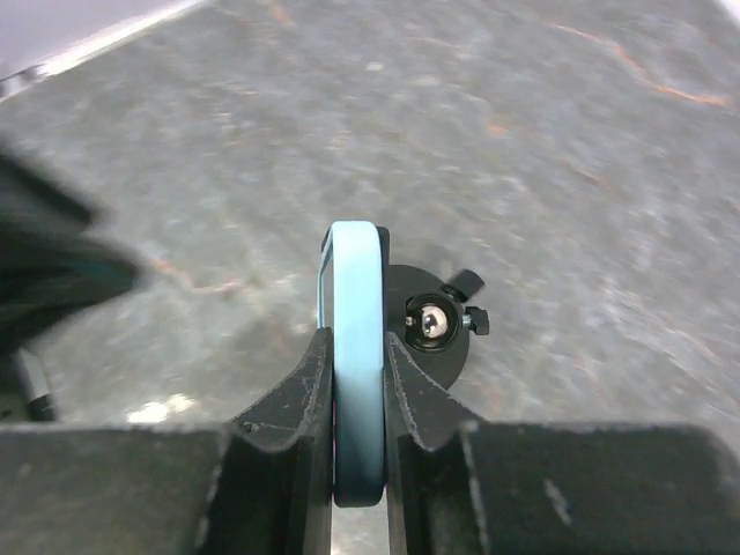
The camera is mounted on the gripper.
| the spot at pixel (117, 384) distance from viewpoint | 14.1 inches |
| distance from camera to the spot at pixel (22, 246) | 5.2 inches |
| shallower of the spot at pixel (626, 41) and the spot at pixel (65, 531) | The spot at pixel (65, 531) |
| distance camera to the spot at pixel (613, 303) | 14.5 inches |
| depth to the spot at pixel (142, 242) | 15.3 inches |
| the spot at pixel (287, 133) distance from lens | 16.2 inches |
